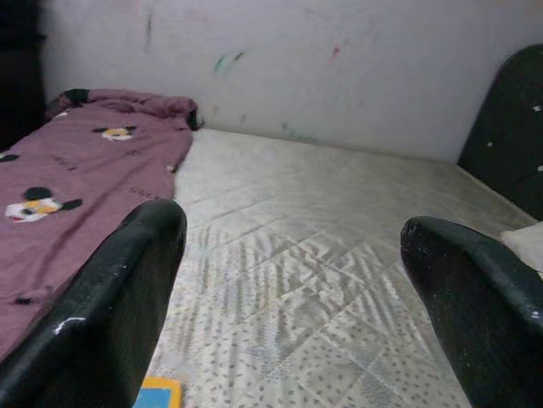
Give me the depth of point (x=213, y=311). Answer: ~60 cm
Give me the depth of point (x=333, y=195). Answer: ~110 cm
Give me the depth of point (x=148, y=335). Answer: ~8 cm
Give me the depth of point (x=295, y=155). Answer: ~137 cm
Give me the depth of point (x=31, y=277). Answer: ~55 cm
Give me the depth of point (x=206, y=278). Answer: ~66 cm
